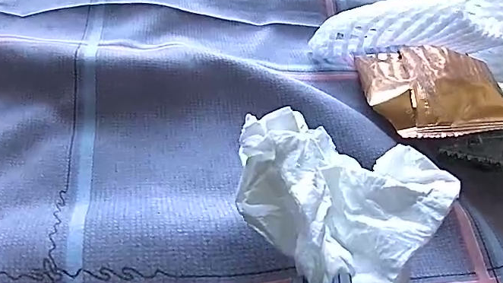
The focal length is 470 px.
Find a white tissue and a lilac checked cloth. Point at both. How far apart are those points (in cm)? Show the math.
White tissue: pixel (335, 216), depth ≈ 13.0 cm
Lilac checked cloth: pixel (36, 243), depth ≈ 13.7 cm
Difference across the image ≈ 10.2 cm
Depth difference = 13.7 - 13.0 = 0.7 cm
Distance = sqrt(difference across the image^2 + depth difference^2) = sqrt(10.2^2 + 0.7^2) = 10.2 cm
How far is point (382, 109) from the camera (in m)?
0.239
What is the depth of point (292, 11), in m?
0.316
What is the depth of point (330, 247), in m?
0.123
